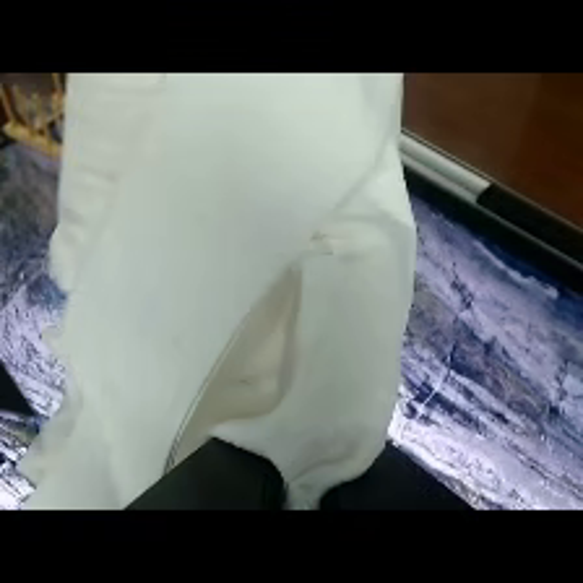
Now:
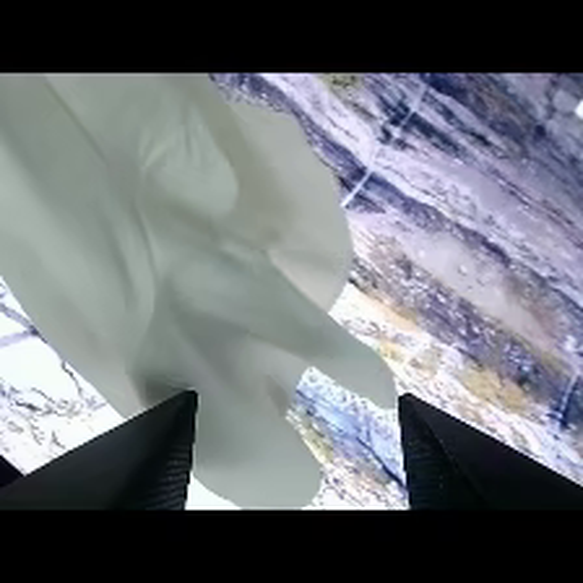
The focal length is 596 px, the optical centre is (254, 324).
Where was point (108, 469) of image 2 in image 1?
on the gripper
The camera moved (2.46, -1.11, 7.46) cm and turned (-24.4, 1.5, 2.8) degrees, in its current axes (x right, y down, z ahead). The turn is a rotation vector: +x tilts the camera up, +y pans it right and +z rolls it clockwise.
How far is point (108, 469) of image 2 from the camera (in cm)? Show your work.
Match in image 1: it moves with the camera, so can't triangulate
Depth by eye ≈ 11.9 cm
